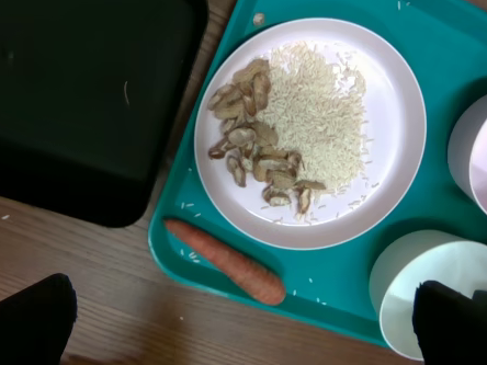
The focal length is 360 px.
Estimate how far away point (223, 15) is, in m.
0.270
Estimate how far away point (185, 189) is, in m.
0.304
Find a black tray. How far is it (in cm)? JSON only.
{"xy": [23, 43], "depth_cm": 26.1}
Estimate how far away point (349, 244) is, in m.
0.335
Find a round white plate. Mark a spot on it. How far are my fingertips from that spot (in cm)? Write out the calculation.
Where the fingertips would meet: pixel (242, 294), depth ≈ 9.5 cm
Round white plate: pixel (355, 209), depth ≈ 31.9 cm
Forward = object depth - fingertip depth = 31.9 - 9.5 = 22.4 cm
Right of the fingertips ≈ 10.0 cm
Down from the fingertips ≈ 0.3 cm
Total distance = √(forward² + right² + down²) = √(22.4² + 10.0² + 0.3²) = 24.5 cm
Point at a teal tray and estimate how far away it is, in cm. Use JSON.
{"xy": [469, 56], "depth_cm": 29.5}
